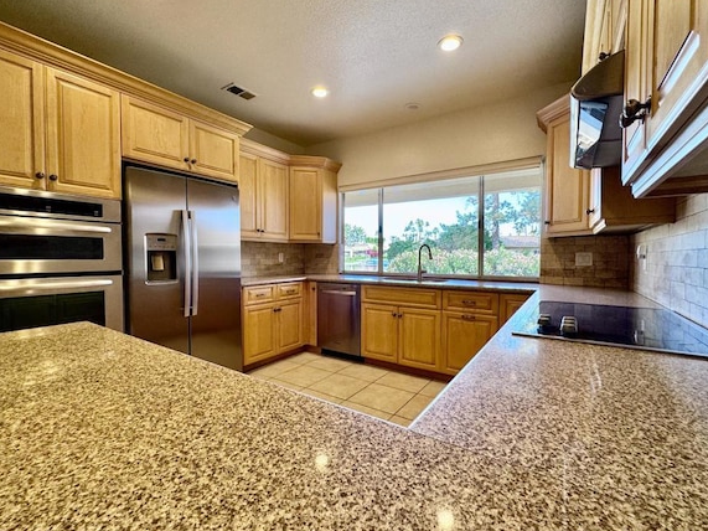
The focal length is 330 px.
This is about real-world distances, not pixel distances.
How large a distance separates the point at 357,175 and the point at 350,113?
80 centimetres

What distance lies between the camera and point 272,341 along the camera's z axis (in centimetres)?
338

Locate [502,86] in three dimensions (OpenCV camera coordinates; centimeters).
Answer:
(127, -152, 283)

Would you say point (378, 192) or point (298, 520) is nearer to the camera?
point (298, 520)

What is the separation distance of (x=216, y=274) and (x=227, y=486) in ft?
8.48

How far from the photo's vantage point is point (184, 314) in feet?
8.13

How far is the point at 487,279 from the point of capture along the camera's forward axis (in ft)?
10.9

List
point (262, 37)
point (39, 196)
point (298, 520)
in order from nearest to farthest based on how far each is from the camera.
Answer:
point (298, 520) < point (39, 196) < point (262, 37)

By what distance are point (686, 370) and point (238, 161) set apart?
3100mm

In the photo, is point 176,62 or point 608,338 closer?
point 608,338

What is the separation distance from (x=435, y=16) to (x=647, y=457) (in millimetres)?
2343

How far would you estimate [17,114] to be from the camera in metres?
1.79

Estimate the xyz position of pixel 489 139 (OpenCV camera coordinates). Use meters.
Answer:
(1.30, -1.21, 3.19)

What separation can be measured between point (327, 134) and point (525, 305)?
3098 millimetres

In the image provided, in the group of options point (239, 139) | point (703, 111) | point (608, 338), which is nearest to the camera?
point (703, 111)

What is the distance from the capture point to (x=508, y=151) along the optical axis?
3.10 meters

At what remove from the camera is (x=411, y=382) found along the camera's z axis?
9.76 feet

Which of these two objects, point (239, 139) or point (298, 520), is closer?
point (298, 520)

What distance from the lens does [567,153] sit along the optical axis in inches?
94.7

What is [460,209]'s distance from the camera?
352cm

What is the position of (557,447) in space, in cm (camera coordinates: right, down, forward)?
(29, 26, 47)

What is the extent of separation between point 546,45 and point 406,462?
2847 millimetres

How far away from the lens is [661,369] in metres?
0.79
